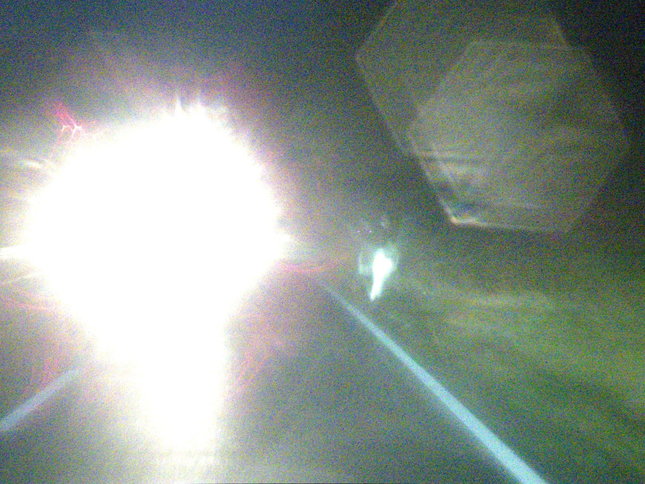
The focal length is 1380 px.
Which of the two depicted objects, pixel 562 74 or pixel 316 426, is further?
pixel 562 74

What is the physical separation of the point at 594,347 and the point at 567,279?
197 inches

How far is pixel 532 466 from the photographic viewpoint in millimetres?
8540

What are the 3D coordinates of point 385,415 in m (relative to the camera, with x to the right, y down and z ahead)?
(0.50, 1.36, 10.91)

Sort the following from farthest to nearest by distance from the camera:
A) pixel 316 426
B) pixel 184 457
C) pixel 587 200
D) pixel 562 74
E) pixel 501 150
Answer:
pixel 501 150 → pixel 562 74 → pixel 587 200 → pixel 316 426 → pixel 184 457

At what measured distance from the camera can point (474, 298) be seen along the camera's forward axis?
23.5m

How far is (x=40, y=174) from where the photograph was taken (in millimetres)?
50529

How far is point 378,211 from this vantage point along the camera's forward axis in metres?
56.8

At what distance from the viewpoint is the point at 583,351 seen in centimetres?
1494

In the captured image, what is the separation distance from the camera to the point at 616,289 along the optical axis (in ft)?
56.5

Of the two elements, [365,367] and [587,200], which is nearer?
[365,367]

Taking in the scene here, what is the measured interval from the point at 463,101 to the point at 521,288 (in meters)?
19.0

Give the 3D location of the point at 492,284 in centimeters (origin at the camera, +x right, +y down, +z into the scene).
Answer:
(293, 72, 2397)

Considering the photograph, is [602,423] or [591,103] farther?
[591,103]

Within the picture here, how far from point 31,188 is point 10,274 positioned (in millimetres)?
16818

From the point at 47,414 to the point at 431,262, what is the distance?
20.4 metres

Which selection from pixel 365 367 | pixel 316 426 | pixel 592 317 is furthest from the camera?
pixel 592 317

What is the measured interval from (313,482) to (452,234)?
2572cm

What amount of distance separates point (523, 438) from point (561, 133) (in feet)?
66.5

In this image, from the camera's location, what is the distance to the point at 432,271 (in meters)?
28.5

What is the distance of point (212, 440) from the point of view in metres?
9.45

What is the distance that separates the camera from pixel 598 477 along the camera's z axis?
27.5 ft

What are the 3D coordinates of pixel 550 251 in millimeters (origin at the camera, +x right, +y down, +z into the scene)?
(3852, 166, 23364)
